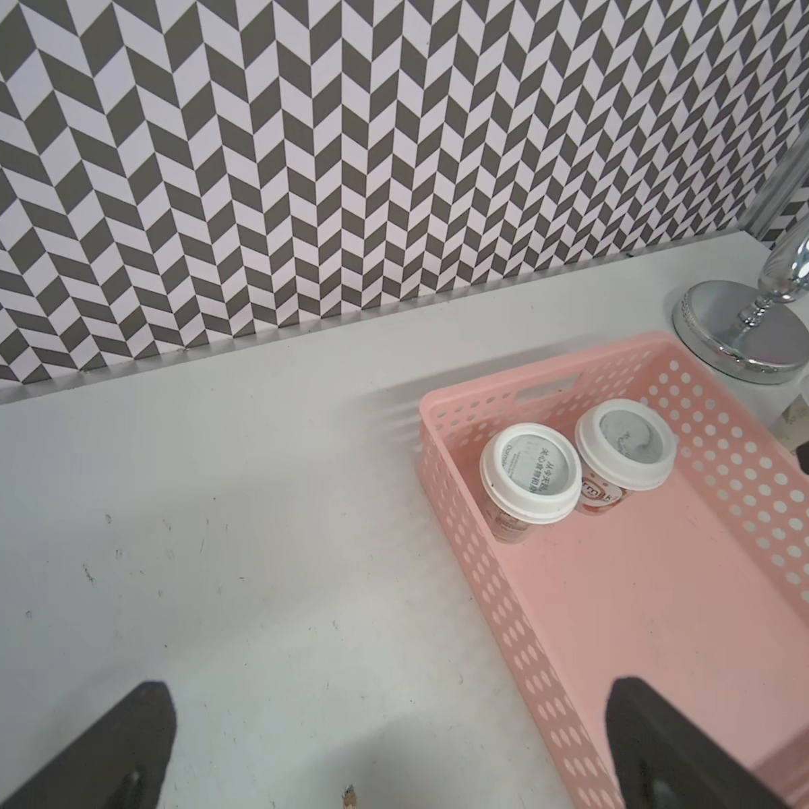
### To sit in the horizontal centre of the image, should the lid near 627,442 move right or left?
Left.

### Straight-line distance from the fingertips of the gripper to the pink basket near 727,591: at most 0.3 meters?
Nope.

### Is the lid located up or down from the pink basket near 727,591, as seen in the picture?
Up.

